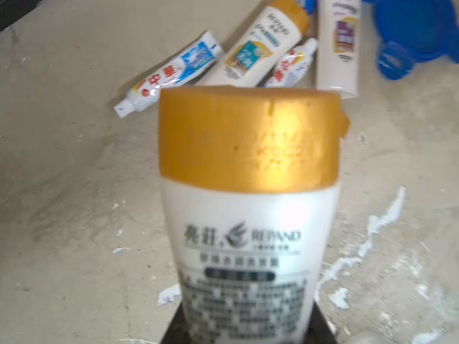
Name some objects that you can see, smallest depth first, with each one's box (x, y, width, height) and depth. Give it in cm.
toothpaste tube: [114, 31, 109, 87]; 28.2 cm
toothpaste tube: [264, 38, 54, 50]; 28.8 cm

